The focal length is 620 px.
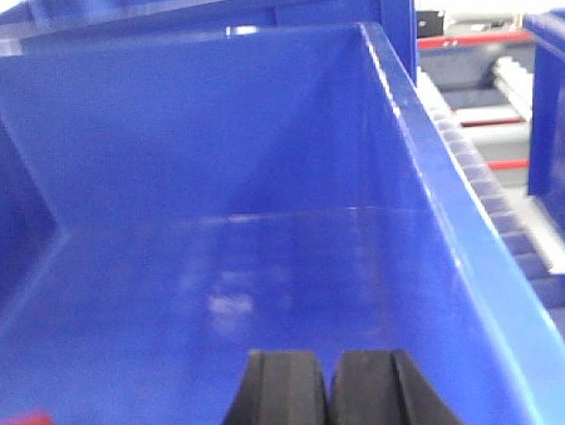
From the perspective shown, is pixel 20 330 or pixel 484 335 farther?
pixel 20 330

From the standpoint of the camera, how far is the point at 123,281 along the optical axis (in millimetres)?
511

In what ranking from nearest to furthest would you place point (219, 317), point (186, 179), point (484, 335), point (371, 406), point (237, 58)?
point (371, 406) → point (484, 335) → point (219, 317) → point (237, 58) → point (186, 179)

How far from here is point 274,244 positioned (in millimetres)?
533

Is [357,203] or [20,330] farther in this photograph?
[357,203]

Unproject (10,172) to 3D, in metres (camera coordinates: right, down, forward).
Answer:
(-0.235, -0.034, 0.560)

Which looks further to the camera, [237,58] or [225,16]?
[225,16]

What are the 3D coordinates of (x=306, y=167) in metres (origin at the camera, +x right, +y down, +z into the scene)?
(0.023, -0.041, 0.564)

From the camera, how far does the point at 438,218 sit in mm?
210

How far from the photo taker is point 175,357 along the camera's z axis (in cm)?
41.8

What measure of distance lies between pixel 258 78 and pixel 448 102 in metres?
0.614

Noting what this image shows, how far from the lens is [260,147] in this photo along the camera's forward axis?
558 millimetres

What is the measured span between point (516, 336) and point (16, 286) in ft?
1.501

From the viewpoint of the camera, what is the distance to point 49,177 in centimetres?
57.6

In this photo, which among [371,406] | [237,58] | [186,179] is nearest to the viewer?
[371,406]

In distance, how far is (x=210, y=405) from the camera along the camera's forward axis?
373mm

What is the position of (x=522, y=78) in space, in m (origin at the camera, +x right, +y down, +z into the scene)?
(0.379, -0.211, 0.960)

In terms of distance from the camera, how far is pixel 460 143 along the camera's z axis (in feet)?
2.369

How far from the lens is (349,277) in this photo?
475 millimetres

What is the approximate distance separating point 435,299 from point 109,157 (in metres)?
0.410

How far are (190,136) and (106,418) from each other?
0.863 feet

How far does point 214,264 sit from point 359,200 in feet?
0.491
